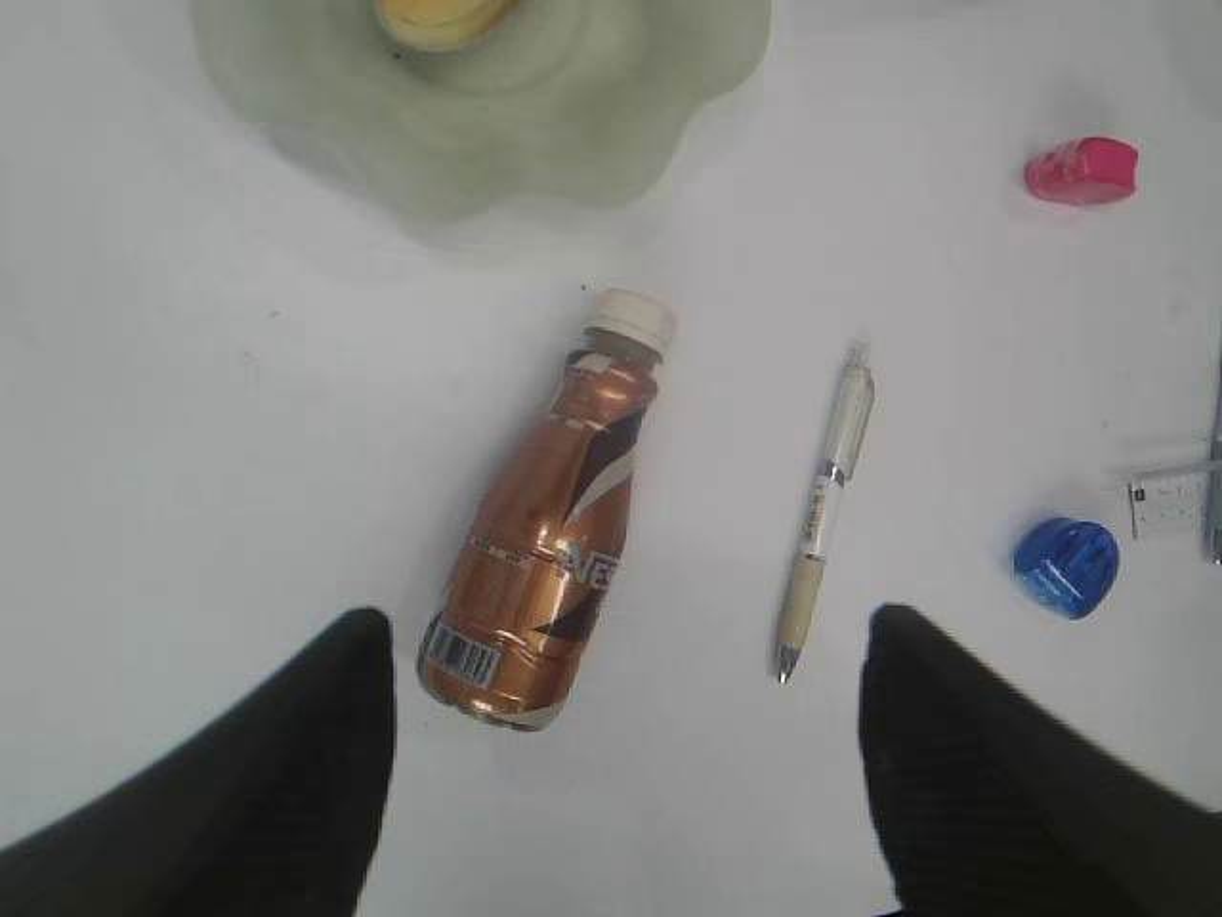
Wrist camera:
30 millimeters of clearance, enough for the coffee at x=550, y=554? No.
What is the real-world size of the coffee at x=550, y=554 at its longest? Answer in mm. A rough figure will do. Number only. 164
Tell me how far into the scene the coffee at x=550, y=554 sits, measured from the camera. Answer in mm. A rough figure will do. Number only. 331
